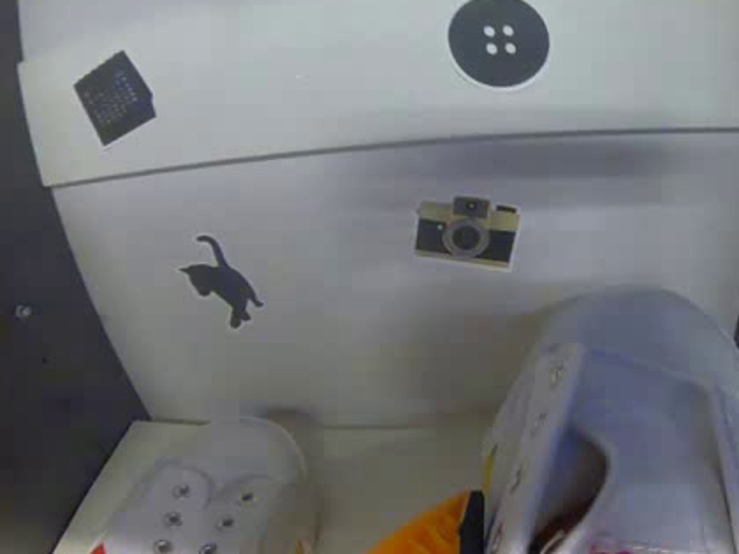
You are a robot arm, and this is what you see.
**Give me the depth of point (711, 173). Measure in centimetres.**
20.6

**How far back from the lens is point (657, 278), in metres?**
0.235

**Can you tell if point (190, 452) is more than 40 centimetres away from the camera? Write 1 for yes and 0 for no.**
0

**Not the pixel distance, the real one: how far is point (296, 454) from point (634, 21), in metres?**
0.256

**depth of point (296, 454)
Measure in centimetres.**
25.6

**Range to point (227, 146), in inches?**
9.4

